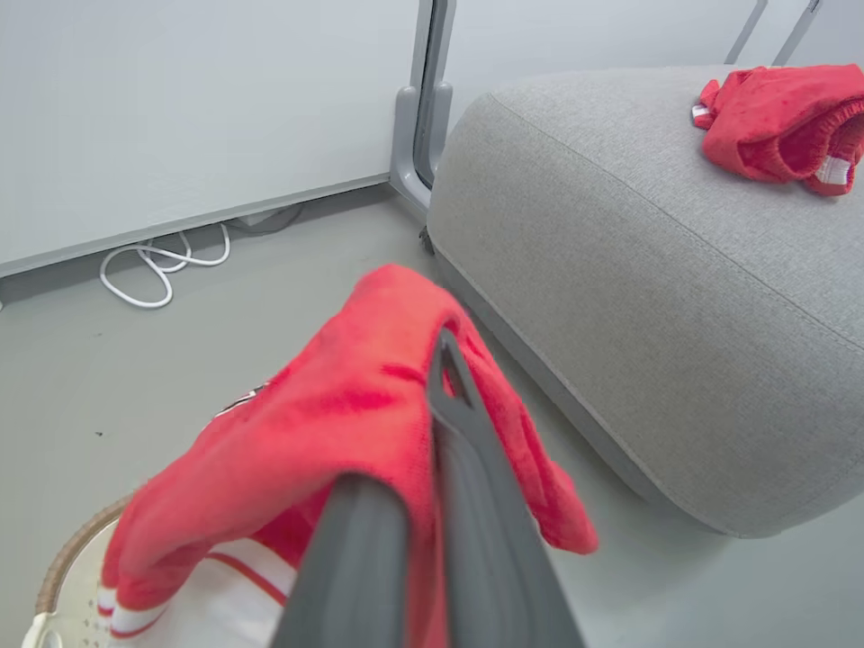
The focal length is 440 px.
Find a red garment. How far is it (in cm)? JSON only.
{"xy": [789, 118], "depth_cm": 34.6}
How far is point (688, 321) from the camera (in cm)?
36.2
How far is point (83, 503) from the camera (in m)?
0.456
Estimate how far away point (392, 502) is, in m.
0.066
